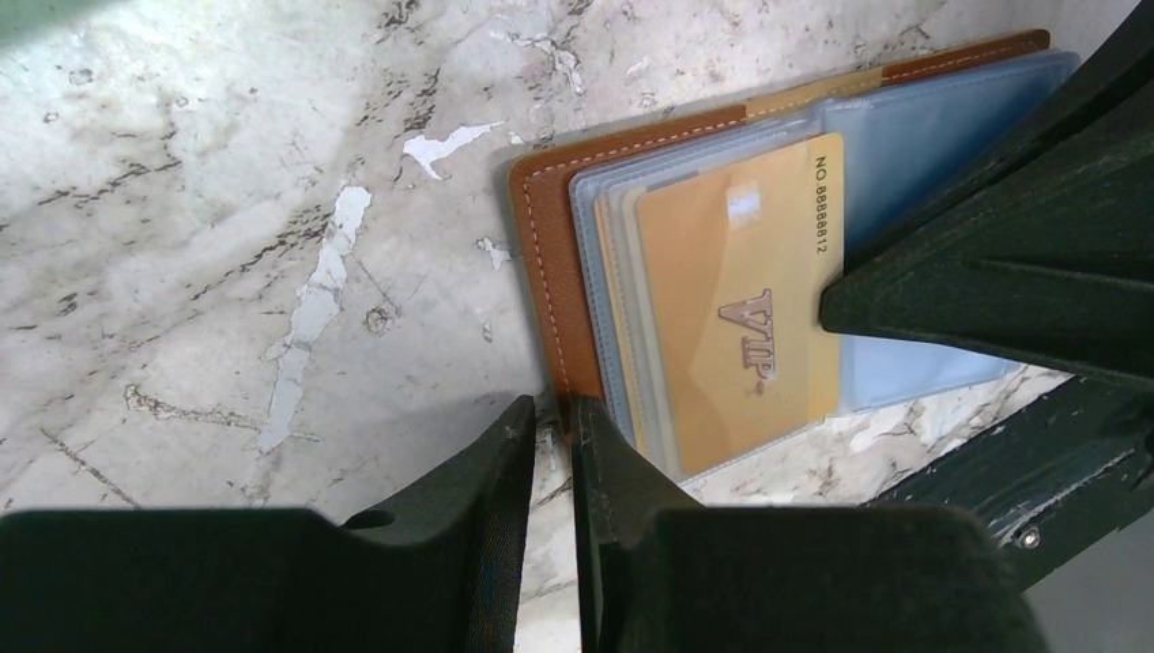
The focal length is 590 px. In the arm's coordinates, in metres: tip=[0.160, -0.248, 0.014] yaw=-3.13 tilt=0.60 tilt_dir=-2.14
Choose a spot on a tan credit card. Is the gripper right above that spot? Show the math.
Tan credit card: pixel (739, 227)
Where the gripper would land: (547, 397)
Offset right in the picture: about 0.045 m
Offset up in the picture: about 0.043 m
Picture right, in the arm's axes = (cos(yaw), sin(yaw)) = (cos(-3.13), sin(-3.13)) = (-1.000, -0.012)
Picture up, in the arm's axes = (-sin(yaw), cos(yaw)) = (0.012, -1.000)
Move = offset right * picture right + offset up * picture up = 0.045 * (-1.000, -0.012) + 0.043 * (0.012, -1.000) = (-0.044, -0.044) m
New position = tip + move = (0.160, -0.248) + (-0.044, -0.044) = (0.116, -0.292) m
Length of the move = sqrt((-0.044)^2 + (-0.044)^2) = 0.062 m
Lined up (within 0.02 m)? 0.062 >= 0.02, so no
